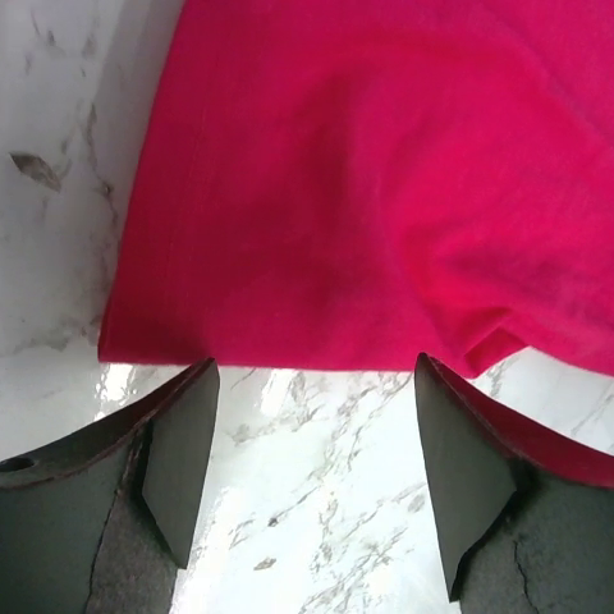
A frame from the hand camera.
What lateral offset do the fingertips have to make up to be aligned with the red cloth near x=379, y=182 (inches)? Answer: 0.9 in to the right
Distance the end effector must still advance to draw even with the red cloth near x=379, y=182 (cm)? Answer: 6.5 cm
